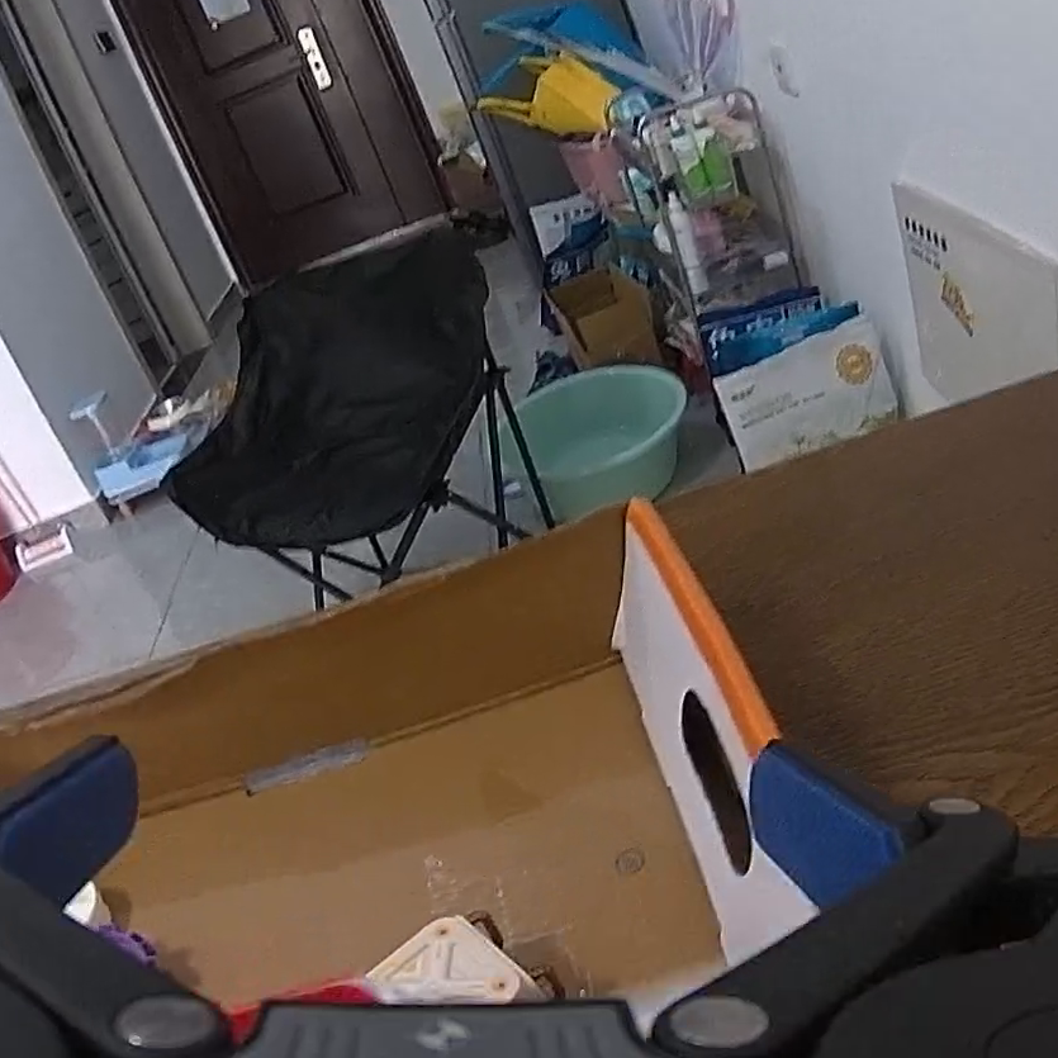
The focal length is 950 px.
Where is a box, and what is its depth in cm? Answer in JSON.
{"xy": [602, 308], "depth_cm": 202.0}
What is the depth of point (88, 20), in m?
3.617
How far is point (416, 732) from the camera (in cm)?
37.9
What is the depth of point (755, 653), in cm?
35.2
